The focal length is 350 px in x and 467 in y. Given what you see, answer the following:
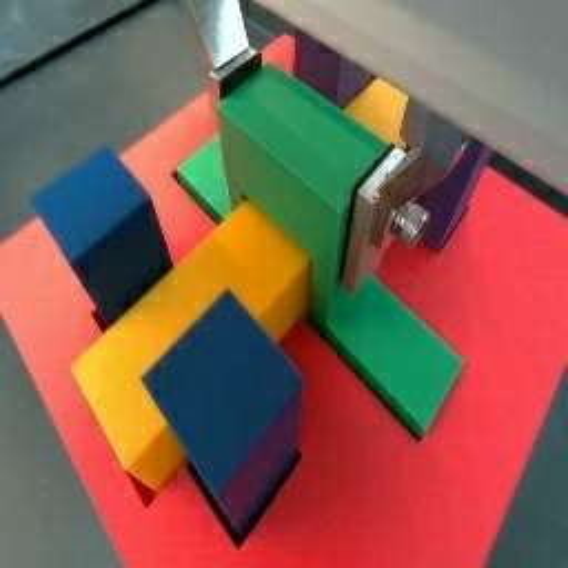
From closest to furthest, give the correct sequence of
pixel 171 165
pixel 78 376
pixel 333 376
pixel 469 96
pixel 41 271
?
pixel 469 96 < pixel 78 376 < pixel 333 376 < pixel 41 271 < pixel 171 165

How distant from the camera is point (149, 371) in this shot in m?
0.09

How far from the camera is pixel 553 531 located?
0.17 m

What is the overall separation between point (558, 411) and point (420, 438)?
0.12 metres

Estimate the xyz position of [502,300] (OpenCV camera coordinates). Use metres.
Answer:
(0.106, 0.006, 0.162)

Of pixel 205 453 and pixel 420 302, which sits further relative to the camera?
pixel 420 302

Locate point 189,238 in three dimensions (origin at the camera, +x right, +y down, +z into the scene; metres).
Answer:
(-0.046, -0.017, 0.180)

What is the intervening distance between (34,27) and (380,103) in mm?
352

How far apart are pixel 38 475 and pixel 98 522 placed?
0.04 m

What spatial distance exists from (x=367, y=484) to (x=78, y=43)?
42.1 cm

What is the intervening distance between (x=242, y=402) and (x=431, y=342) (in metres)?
0.10

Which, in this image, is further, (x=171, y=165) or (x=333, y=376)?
(x=171, y=165)

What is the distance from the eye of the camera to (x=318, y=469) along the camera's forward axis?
0.429ft

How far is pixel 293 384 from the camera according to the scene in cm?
8.7

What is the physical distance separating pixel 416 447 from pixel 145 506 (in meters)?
0.10

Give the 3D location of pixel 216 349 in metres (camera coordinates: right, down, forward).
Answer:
(-0.016, 0.013, 0.091)

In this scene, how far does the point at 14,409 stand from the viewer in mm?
196

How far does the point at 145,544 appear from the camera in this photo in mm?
121

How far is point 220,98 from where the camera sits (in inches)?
5.26

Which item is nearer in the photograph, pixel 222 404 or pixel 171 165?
pixel 222 404

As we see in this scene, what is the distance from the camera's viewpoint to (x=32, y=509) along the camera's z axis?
0.570 ft

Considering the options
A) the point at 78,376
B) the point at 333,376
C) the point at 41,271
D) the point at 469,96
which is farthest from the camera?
the point at 41,271

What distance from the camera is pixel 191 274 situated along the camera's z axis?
13.4cm
